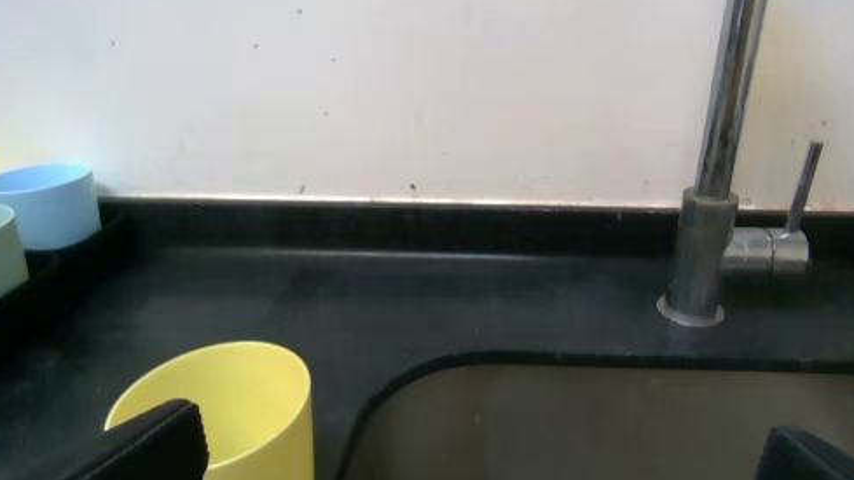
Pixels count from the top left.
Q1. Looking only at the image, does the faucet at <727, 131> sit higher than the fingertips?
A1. yes

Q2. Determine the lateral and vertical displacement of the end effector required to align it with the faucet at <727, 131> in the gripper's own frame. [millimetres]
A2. right by 154 millimeters, down by 36 millimeters

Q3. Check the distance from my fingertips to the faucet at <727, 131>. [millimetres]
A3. roughly 335 millimeters

